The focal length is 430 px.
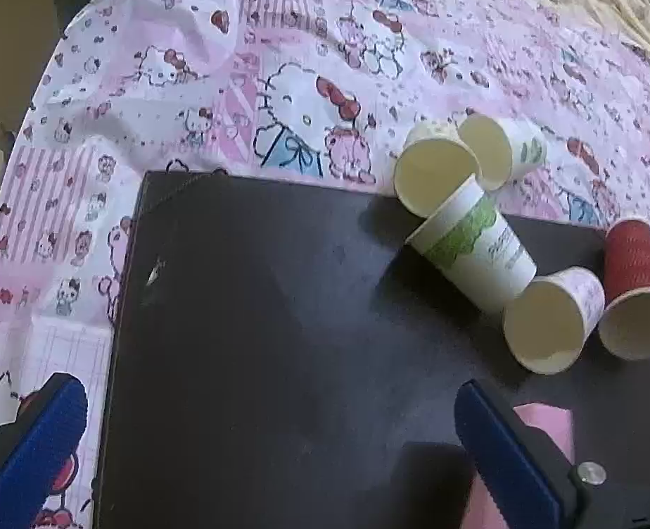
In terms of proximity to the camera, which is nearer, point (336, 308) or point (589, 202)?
point (336, 308)

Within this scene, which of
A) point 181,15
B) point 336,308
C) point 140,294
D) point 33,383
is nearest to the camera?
point 33,383

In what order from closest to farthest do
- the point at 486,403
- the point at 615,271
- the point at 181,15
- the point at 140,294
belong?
the point at 486,403 → the point at 140,294 → the point at 615,271 → the point at 181,15

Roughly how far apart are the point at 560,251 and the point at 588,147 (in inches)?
7.92

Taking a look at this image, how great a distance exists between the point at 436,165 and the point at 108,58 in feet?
1.01

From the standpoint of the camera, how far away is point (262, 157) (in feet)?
1.11

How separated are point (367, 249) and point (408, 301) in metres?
0.05

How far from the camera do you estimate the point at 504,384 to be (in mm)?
292

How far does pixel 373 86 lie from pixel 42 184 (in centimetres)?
33.8

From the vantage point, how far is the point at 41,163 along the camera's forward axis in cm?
28.8

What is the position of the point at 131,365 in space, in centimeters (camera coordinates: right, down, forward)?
(-11.2, 6.0, 23.1)

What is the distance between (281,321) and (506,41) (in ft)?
1.84

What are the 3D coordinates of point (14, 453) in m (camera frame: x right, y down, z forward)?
(-0.061, 0.039, 0.065)

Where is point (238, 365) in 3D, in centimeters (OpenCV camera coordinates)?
(-5.1, 6.0, 25.1)

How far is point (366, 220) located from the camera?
1.089 feet

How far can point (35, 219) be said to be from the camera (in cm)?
27.1

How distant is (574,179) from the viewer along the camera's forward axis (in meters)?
0.45

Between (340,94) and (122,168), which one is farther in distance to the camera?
(340,94)

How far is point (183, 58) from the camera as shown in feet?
1.22

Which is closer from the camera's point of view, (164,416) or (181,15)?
(164,416)

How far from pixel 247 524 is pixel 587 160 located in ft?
1.74

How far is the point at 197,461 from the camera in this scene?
21.6cm

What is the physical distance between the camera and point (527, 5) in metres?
0.72
